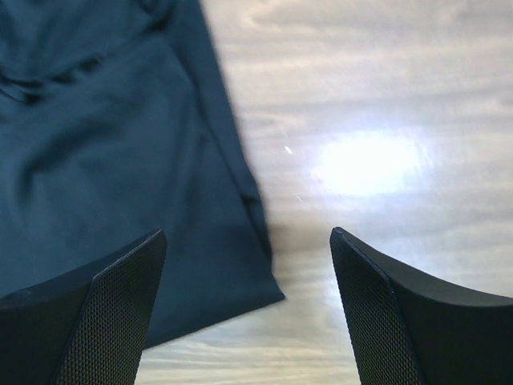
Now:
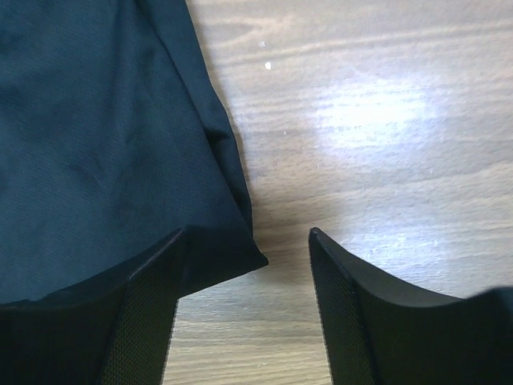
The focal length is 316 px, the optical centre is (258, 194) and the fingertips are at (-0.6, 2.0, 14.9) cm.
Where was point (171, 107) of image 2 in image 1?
[217, 178]
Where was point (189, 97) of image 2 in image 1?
[229, 171]
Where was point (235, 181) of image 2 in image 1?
[261, 234]
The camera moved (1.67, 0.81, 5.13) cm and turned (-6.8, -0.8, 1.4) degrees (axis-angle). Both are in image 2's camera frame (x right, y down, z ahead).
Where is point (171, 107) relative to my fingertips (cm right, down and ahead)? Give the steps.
Match in image 1: (217, 178)
Lens distortion: small
Without the rotation = (217, 178) rotated by (6.8, 0.8, -1.4) degrees = (220, 141)
Shift in x = 220 - 171 = 49 px
Pixels from centre = 220 - 258 = -38 px
Depth = (focal length * move right - pixels from centre * move ahead) / shift = (316 * 1.67 - (-38) * 5.13) / 49 = (527.72 - (-194.94)) / 49 = 722.66 / 49 = 14.7 cm
Right of the camera = (x - centre x) * depth / focal length = (171 - 258) * 14.7 / 316 = -4.0 cm
Down from the camera = (y - centre y) * depth / focal length = (107 - 194) * 14.7 / 316 = -4.0 cm
Offset = (right, down, depth) - fingertips = (-4.0, -4.0, 14.7) - (-0.6, 2.0, 14.9) = (-3.4, -6.0, -0.2) cm
Between the fingers? no
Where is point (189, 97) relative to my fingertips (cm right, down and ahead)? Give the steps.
Match in image 1: (229, 171)
Lens distortion: small
Without the rotation = (229, 171) rotated by (6.8, 0.8, -1.4) degrees = (232, 134)
Shift in x = 232 - 189 = 43 px
Pixels from centre = 232 - 258 = -26 px
Depth = (focal length * move right - pixels from centre * move ahead) / shift = (316 * 1.67 - (-26) * 5.13) / 43 = (527.72 - (-133.38)) / 43 = 661.1 / 43 = 15.4 cm
Right of the camera = (x - centre x) * depth / focal length = (189 - 258) * 15.4 / 316 = -3.4 cm
Down from the camera = (y - centre y) * depth / focal length = (97 - 194) * 15.4 / 316 = -4.7 cm
Offset = (right, down, depth) - fingertips = (-3.4, -4.7, 15.4) - (-0.6, 2.0, 14.9) = (-2.8, -6.7, 0.5) cm
Between the fingers? no
